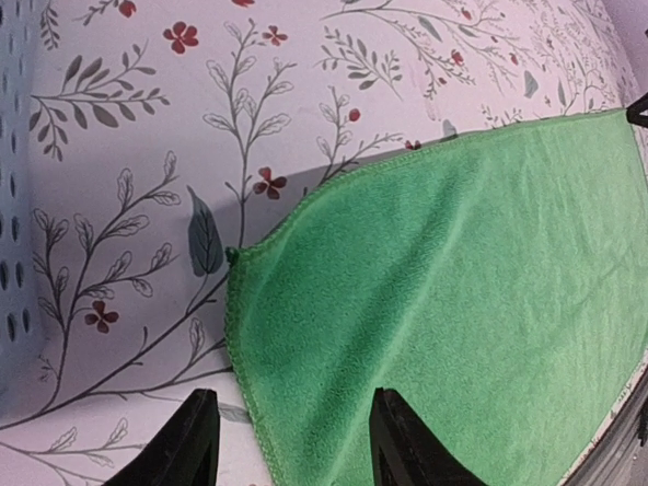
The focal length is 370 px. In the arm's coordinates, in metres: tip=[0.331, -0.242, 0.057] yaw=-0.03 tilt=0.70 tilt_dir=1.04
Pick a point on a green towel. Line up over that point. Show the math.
Green towel: at (466, 273)
Spot straight below the gripper: (247, 366)
Offset right in the picture ~ 0.122 m
Offset up in the picture ~ 0.037 m
Picture right, in the arm's axes = (cos(yaw), sin(yaw)) = (cos(-0.03), sin(-0.03)) = (1.000, -0.030)
Picture up, in the arm's axes = (-sin(yaw), cos(yaw)) = (0.030, 1.000)
Move = offset right * picture right + offset up * picture up = 0.122 * (1.000, -0.030) + 0.037 * (0.030, 1.000) = (0.123, 0.033) m
Goal = tip + move = (0.331, -0.242) + (0.123, 0.033) = (0.454, -0.209) m
Distance to move = sqrt(0.123**2 + 0.033**2) = 0.127 m
Lined up before the move (within 0.02 m)? 0.127 >= 0.02, so no
